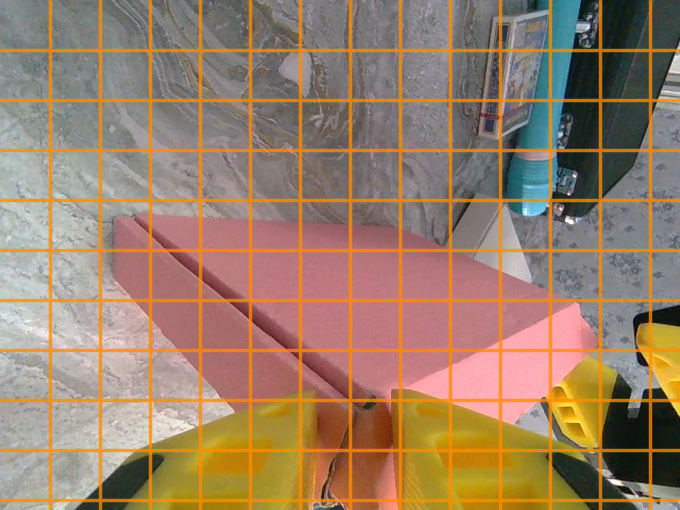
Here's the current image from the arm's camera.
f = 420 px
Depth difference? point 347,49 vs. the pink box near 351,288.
About 2.3 inches further away.

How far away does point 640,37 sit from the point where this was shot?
Somewhere near 13.9 inches.

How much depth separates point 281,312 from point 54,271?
Looks like 1.3 inches.

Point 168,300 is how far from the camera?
Point 168,300 sits about 5.7 inches away.

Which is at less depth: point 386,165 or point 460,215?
Point 386,165, it seems.

